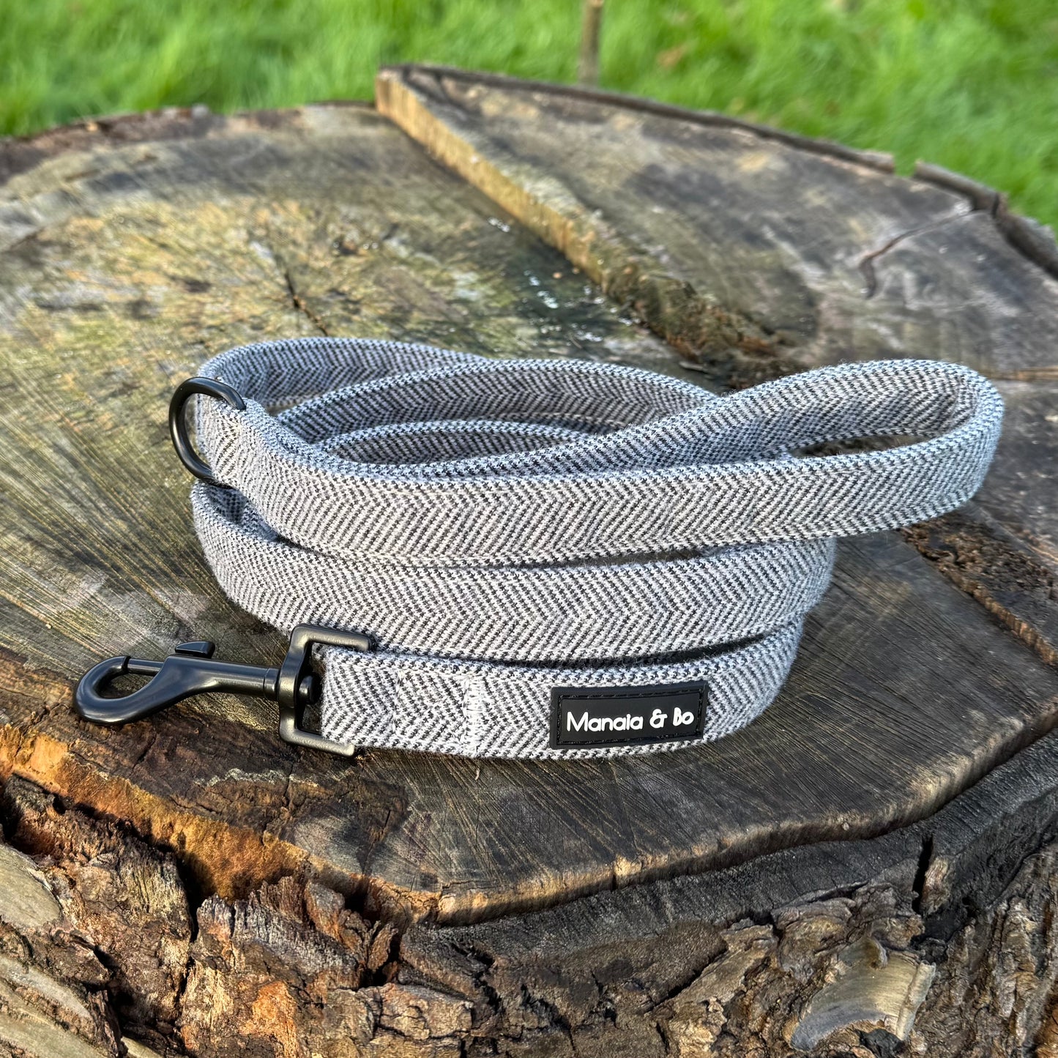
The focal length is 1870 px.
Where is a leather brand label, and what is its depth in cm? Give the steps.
Position in the image: (627, 714)
Opposite edges: (551, 720), (705, 710)
Apparent size = √((705 - 551)² + (720 - 710)²) = 154 px
Actual size ≈ 3.8 cm
Depth = focal length × actual size / apparent size = 1870 × 3.8 / 154 = 46.1 cm
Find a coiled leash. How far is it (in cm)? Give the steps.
Position in the image: (541, 535)
Opposite edges: (83, 682), (979, 485)
Apparent size = √((979 - 83)² + (682 - 485)²) = 917 px
Actual size ≈ 22.9 cm
Depth = focal length × actual size / apparent size = 1870 × 22.9 / 917 = 46.7 cm
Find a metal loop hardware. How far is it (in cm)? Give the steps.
Position in the image: (220, 677)
Opposite edges: (74, 693), (370, 649)
Apparent size = √((370 - 74)² + (693 - 649)²) = 299 px
Actual size ≈ 7.3 cm
Depth = focal length × actual size / apparent size = 1870 × 7.3 / 299 = 45.7 cm
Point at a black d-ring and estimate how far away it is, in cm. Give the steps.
Position in the image: (182, 420)
Opposite edges: (187, 466), (206, 379)
Apparent size = √((206 - 187)² + (466 - 379)²) = 89 px
Actual size ≈ 2.4 cm
Depth = focal length × actual size / apparent size = 1870 × 2.4 / 89 = 50.4 cm
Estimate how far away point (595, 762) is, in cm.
46.5
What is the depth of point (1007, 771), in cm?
47.5
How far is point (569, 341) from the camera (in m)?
0.658
